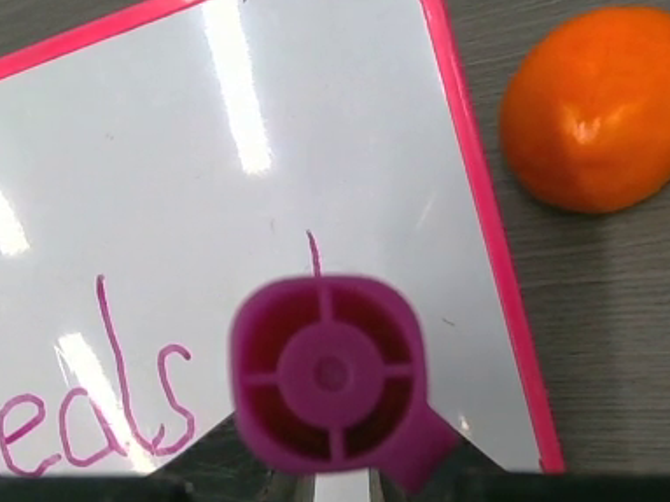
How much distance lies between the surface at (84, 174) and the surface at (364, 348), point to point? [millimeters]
159 mm.

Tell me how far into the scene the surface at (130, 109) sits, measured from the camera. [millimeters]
197 mm.

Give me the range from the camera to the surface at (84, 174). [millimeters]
204 mm.

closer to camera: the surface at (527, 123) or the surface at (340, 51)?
The surface at (340, 51).

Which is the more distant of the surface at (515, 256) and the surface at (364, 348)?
The surface at (515, 256).

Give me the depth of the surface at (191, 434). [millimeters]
214 mm.

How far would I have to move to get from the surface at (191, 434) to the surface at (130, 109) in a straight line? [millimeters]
100 mm.

